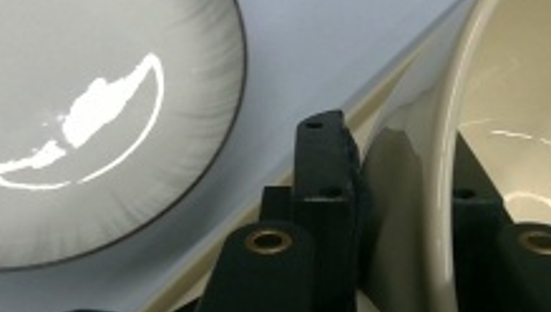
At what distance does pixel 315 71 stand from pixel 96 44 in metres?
0.10

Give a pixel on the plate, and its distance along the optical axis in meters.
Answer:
[1,74], 0.251 meters

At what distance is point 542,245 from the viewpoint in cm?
7.4

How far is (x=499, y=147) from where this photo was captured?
164 mm

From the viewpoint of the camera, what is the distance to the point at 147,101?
254 millimetres

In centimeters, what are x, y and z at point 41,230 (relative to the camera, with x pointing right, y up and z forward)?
(-9.1, -3.0, 22.3)

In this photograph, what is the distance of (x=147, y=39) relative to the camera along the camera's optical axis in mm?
264

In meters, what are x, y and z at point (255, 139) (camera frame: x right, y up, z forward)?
(-0.009, 0.007, 0.261)

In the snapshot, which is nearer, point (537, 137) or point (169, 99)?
point (537, 137)

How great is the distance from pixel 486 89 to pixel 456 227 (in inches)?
3.57

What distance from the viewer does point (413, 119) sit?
8.8cm

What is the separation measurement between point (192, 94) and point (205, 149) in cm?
3.5

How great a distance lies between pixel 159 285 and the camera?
0.23 metres

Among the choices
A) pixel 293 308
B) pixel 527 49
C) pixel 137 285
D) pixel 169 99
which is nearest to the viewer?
pixel 293 308

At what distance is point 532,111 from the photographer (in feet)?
0.53

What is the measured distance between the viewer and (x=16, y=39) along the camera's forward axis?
0.841ft

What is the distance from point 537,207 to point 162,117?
0.16 metres

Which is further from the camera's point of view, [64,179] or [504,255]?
[64,179]
